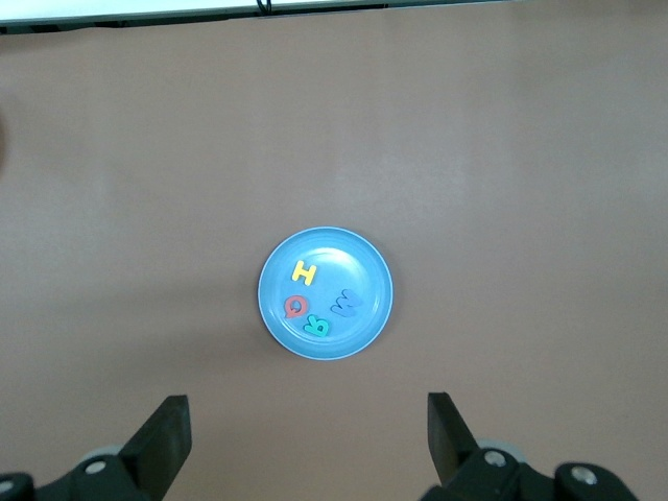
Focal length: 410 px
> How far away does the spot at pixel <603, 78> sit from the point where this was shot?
The camera is 0.609 metres from the spot at pixel <603, 78>.
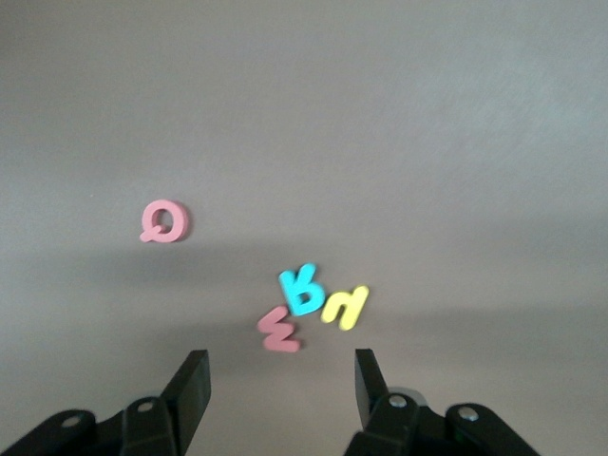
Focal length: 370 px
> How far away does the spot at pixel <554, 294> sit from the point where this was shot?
The camera is 0.252 metres from the spot at pixel <554, 294>.
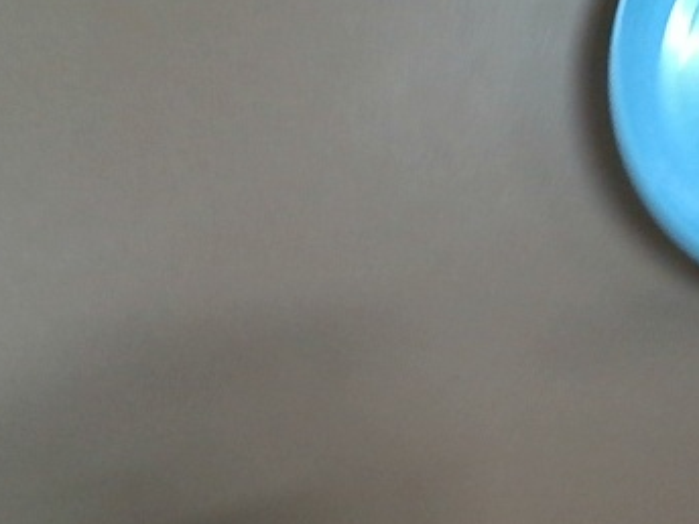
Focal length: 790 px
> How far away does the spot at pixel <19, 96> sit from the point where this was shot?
The camera is 0.351 metres from the spot at pixel <19, 96>.
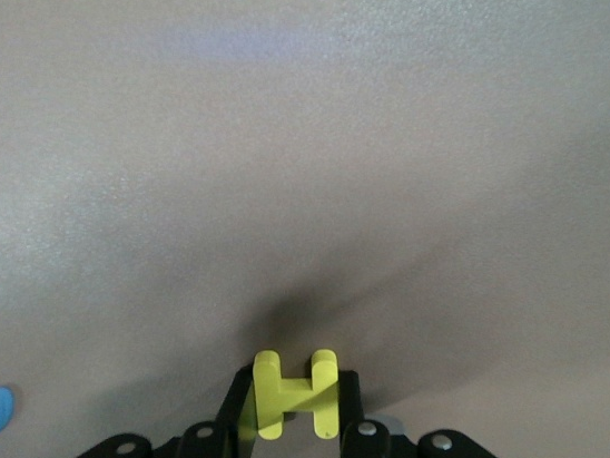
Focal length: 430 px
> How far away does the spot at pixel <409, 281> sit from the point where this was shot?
The camera is 0.142 metres from the spot at pixel <409, 281>.
